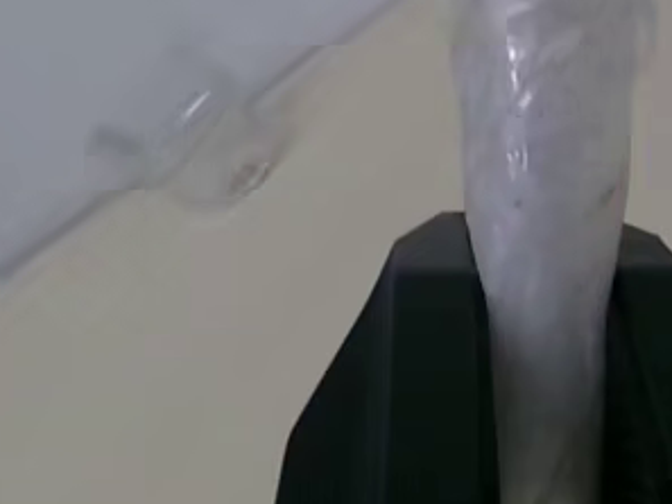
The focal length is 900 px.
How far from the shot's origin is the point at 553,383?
7.1 centimetres

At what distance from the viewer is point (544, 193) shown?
2.66 inches

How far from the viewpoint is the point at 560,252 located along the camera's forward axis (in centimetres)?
6.8

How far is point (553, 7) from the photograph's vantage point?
2.53 inches

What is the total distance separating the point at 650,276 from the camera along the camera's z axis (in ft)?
0.238

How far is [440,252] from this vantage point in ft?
0.247

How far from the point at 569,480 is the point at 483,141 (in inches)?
1.12

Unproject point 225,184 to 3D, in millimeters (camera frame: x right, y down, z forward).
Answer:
(-65, -40, 533)

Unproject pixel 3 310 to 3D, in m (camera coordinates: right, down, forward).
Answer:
(-0.264, 0.045, 0.743)

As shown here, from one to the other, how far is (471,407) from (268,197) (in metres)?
0.444

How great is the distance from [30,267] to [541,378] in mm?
753

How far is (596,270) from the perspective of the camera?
6.9 cm

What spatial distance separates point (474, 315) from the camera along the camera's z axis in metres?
0.067

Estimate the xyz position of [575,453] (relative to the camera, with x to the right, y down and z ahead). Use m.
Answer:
(0.019, 0.016, 0.073)

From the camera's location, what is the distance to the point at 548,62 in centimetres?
6.5
